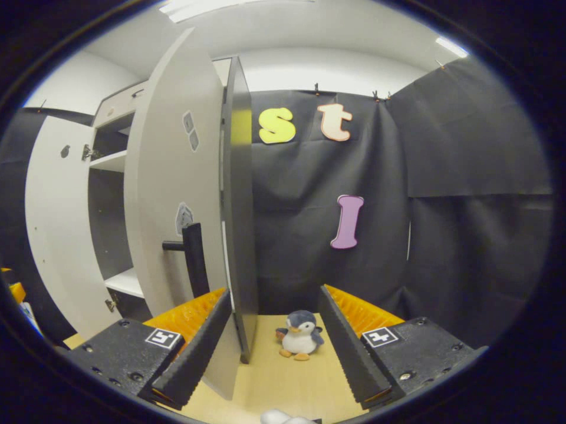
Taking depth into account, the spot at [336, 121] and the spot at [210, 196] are 87.8 cm apart.
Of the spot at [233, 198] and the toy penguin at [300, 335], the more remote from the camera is the toy penguin at [300, 335].
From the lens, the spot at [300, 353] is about 48.4 cm away.
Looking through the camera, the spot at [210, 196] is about 29.7 cm away.
